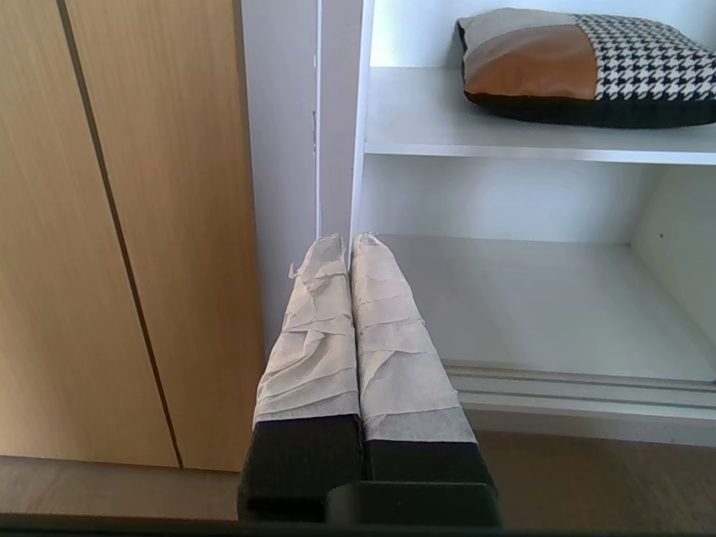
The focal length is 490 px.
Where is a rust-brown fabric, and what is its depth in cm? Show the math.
Pixel: (536, 62)
Opposite edges: (468, 56), (596, 63)
Span in pixels = √((596 − 468)² + (63 − 56)²) = 128 px
Actual span ≈ 20.0 cm
Distance from the camera = focal length × actual span ÷ span in pixels = 490 × 20.0 ÷ 128 = 76.6 cm
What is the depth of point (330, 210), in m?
0.73
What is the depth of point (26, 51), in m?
0.49
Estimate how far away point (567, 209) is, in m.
1.29
